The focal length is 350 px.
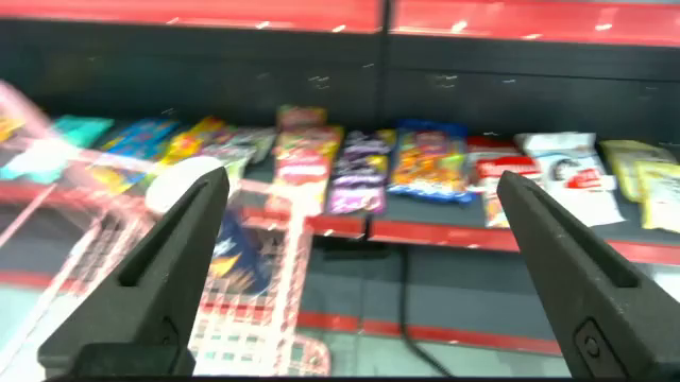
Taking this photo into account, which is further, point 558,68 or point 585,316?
point 558,68

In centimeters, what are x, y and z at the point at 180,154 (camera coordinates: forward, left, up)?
(79.2, 37.2, 10.4)

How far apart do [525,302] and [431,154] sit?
1.874 ft

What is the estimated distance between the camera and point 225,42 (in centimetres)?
75.1

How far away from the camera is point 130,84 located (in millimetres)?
848

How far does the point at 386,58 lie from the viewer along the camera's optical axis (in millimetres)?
745

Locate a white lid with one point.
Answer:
[183,184]

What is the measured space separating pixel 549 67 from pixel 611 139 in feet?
0.917

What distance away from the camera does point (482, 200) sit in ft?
2.349

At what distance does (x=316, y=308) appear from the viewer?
0.981m

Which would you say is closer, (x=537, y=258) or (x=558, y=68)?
(x=537, y=258)

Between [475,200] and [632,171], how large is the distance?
37.2 centimetres

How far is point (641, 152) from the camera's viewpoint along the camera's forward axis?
80.4 cm

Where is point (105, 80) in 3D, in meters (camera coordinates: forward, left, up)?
(0.845, 0.584, 0.296)

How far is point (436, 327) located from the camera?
37.75 inches

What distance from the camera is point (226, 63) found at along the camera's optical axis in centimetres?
78.6

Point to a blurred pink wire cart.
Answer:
(64, 249)

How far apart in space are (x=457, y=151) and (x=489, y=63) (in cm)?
19.6

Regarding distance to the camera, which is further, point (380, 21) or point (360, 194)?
point (360, 194)
